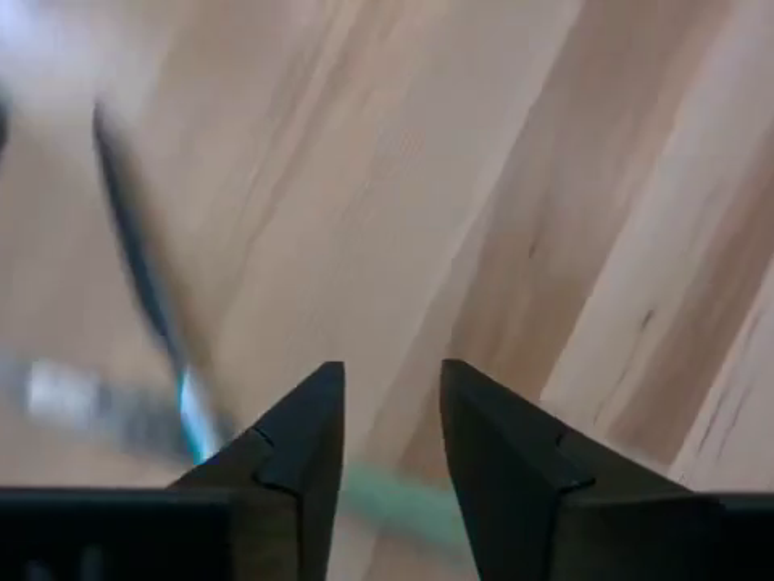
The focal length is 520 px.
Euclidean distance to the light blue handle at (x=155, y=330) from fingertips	4 inches
